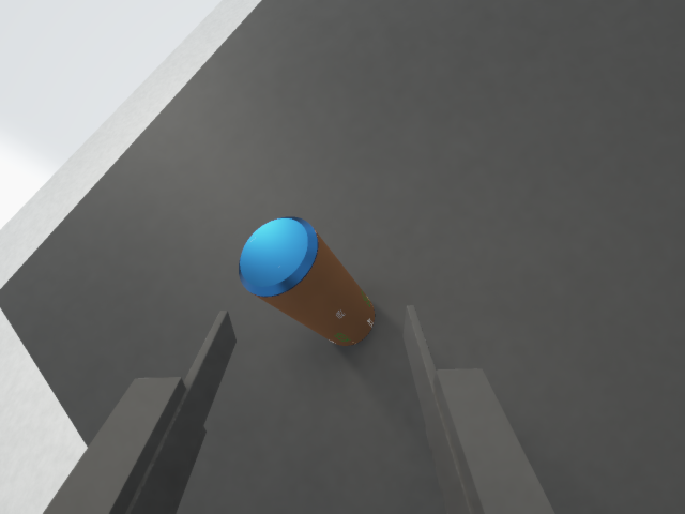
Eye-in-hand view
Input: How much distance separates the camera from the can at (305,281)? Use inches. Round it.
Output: 6 in
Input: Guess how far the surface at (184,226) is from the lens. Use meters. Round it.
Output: 0.44 m
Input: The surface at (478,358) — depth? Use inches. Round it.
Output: 9 in
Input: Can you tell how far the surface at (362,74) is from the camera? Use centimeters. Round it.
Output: 47 cm
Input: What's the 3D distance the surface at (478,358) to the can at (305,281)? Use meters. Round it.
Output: 0.16 m
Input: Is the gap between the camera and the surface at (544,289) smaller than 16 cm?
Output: nope
